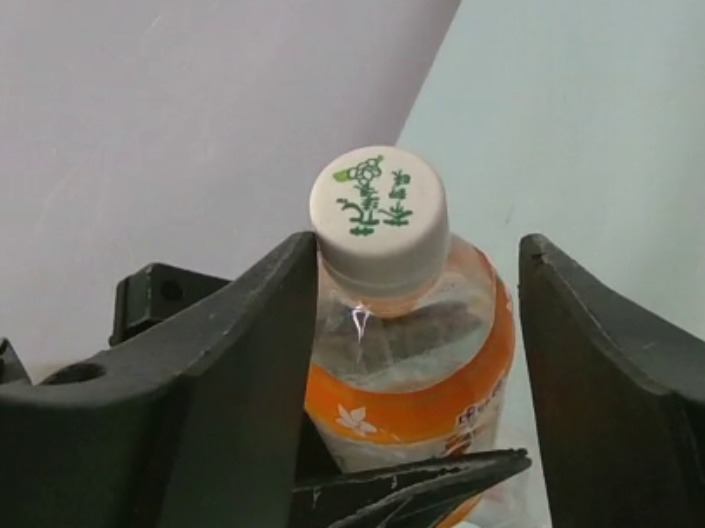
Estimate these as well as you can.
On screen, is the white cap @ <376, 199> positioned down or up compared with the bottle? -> up
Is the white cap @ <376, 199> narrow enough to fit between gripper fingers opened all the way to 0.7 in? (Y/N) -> N
